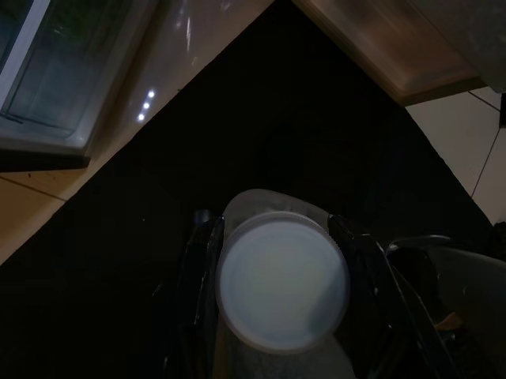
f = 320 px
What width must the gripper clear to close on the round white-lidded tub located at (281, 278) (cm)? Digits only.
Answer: 3.4
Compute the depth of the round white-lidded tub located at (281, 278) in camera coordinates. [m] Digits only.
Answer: 0.081
